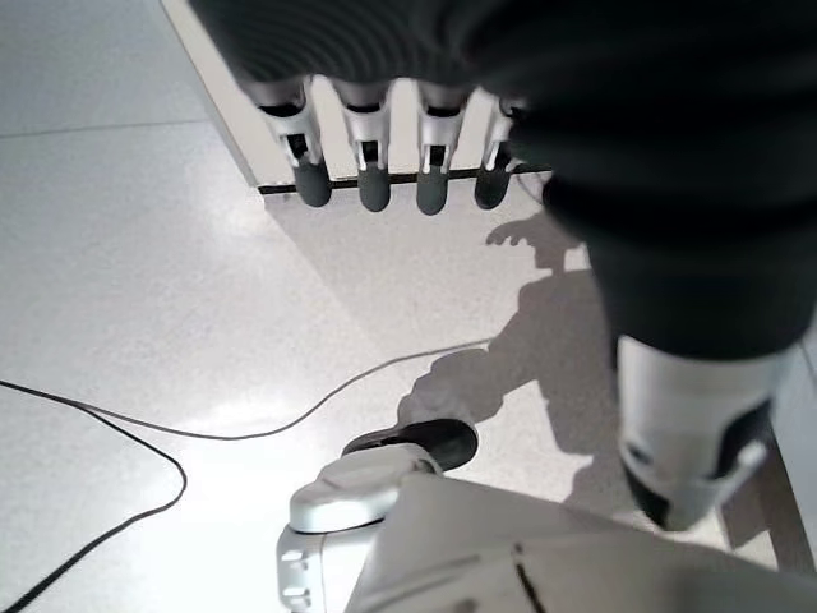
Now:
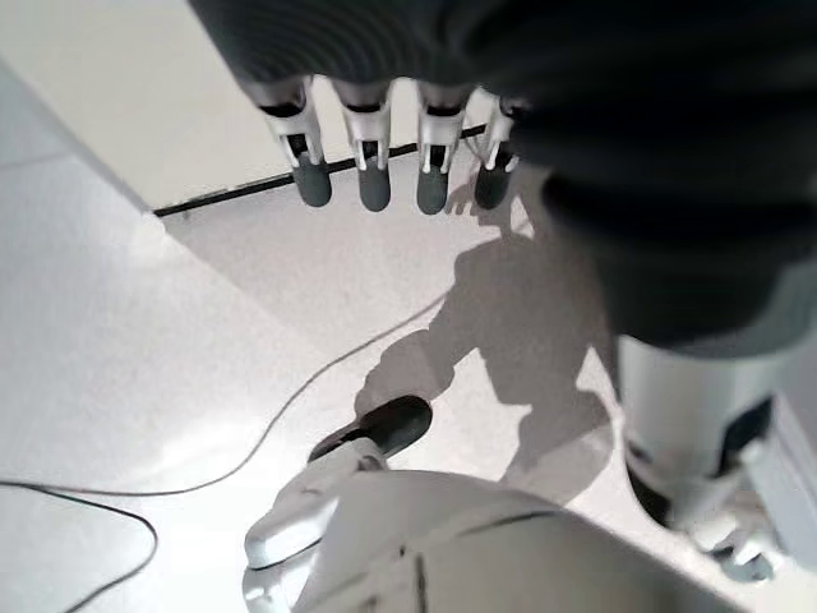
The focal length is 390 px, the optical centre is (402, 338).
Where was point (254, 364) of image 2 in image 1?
[315, 348]
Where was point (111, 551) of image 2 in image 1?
[148, 490]
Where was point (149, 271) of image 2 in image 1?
[243, 241]
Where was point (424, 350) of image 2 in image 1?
[477, 372]
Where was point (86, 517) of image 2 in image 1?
[131, 453]
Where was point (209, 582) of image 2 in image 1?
[227, 546]
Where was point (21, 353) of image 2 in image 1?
[116, 289]
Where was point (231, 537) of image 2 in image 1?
[257, 507]
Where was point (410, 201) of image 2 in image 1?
[498, 223]
